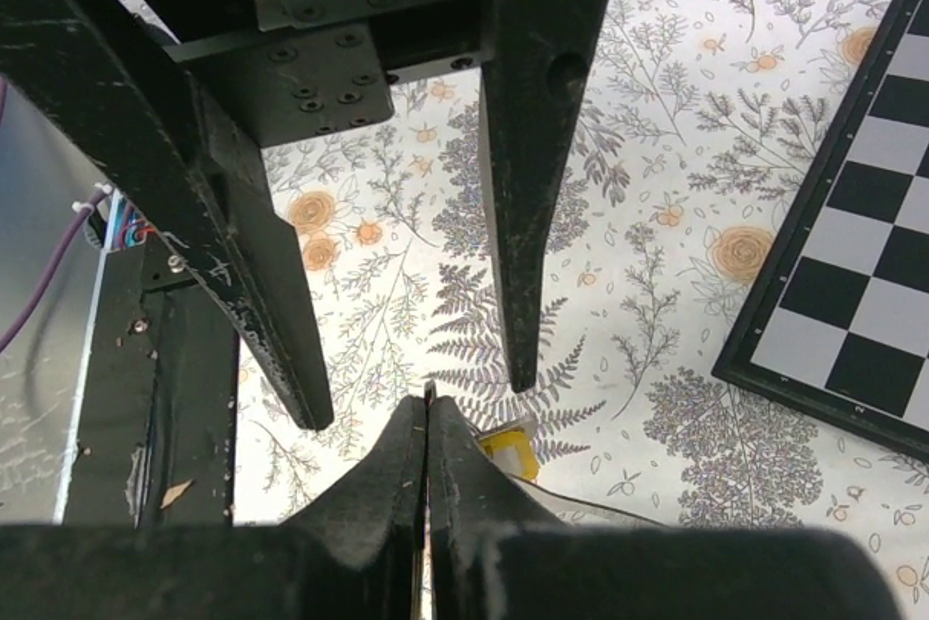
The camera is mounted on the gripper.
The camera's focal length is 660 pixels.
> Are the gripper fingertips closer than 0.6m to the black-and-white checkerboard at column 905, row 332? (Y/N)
Y.
